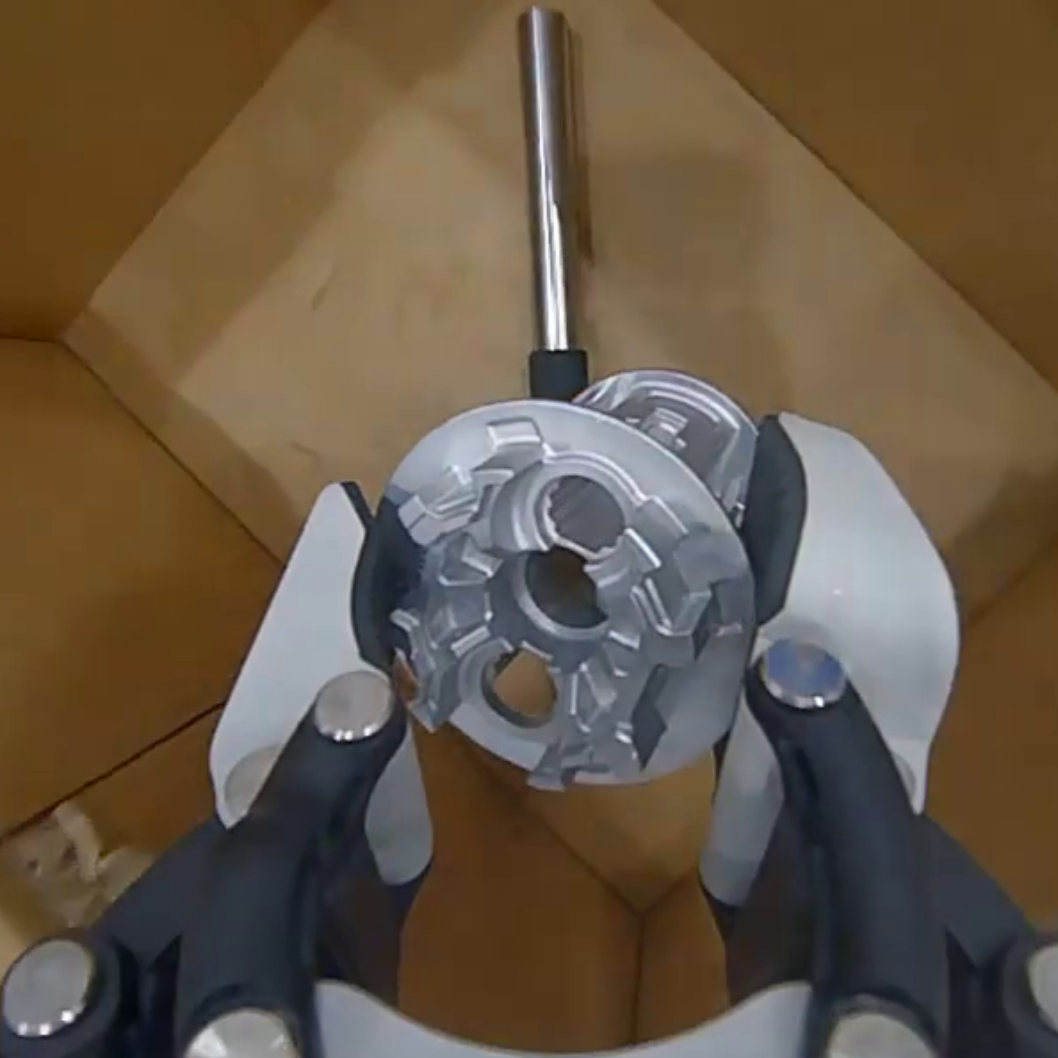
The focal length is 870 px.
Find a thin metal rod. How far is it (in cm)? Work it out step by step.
Location: (542, 36)
Opposite edges: (543, 7), (558, 349)
Size in pixels = sqrt((558 - 543)^2 + (349 - 7)^2) = 342 px
True size: about 10.6 cm
Distance = focal length * true size / size in pixels = 870 * 10.6 / 342 = 27.0 cm
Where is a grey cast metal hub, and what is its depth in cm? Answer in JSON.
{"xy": [574, 538], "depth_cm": 11.1}
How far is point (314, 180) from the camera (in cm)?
28.8
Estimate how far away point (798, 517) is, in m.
0.099
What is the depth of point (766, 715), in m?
0.084
